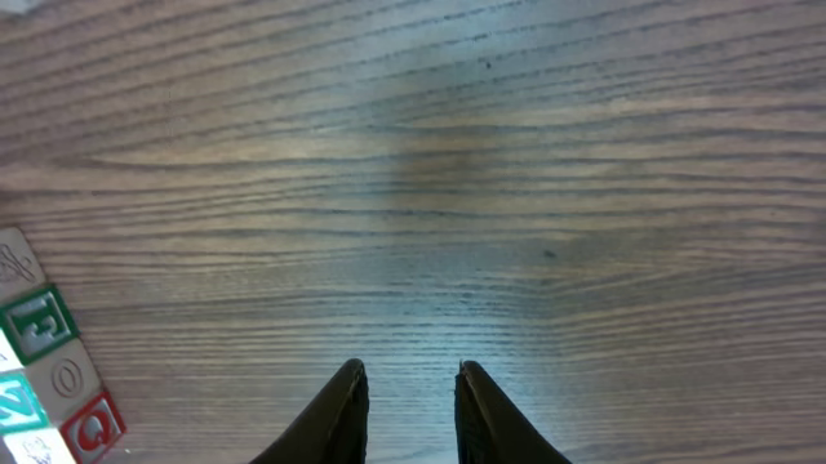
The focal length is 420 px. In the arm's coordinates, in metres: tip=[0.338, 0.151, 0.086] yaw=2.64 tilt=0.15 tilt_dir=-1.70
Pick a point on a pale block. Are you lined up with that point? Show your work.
Pale block: pixel (21, 272)
Going straight down, the gripper lands at: (422, 249)
Gap right in the picture ≈ -0.190 m
Gap up in the picture ≈ -0.015 m
Picture right, in the arm's axes = (cos(yaw), sin(yaw)) = (cos(2.64), sin(2.64)) = (-0.877, 0.481)
Picture up, in the arm's axes = (-sin(yaw), cos(yaw)) = (-0.481, -0.877)
Move = gap right * picture right + gap up * picture up = -0.190 * (-0.877, 0.481) + (-0.015) * (-0.481, -0.877) = (0.174, -0.078) m
New position = tip + move = (0.338, 0.151) + (0.174, -0.078) = (0.512, 0.073) m
Length of the move = sqrt(0.174^2 + (-0.078)^2) = 0.191 m
Lined up (within 0.02 m)? 0.191 >= 0.02, so no
